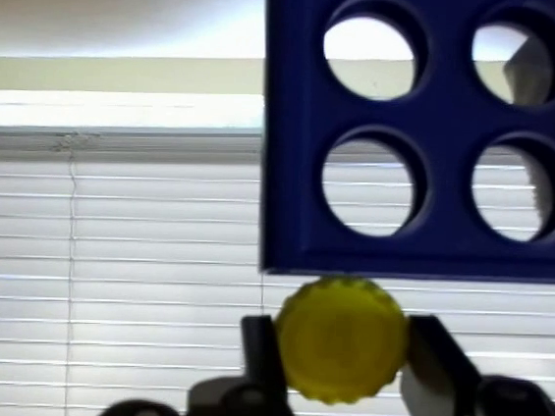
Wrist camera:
Query: Give me the range from the camera to the spot at pixel [269, 296]. In mm, please. Format: JSON
Result: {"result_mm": 729}
Query: Please report the distance between the lens and the spot at pixel [86, 325]. In mm, please. Format: JSON
Result: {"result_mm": 712}
Query: Any idea how far the spot at pixel [86, 325] is from the spot at pixel [483, 232]? In mm, please. Format: JSON
Result: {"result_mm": 603}
Query: Tell me if the spot at pixel [451, 160] is beyond 360 mm from the camera. Format: JSON
Result: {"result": false}
Query: I want to know how far the spot at pixel [2, 25] is from the camera. In mm, please. Format: JSON
Result: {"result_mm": 631}
Query: Is the spot at pixel [236, 299] less than 1000 mm out from the lens? Format: JSON
Result: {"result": true}
Query: I need to know: is the spot at pixel [186, 106] over 300 mm from the camera? Format: JSON
Result: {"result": true}
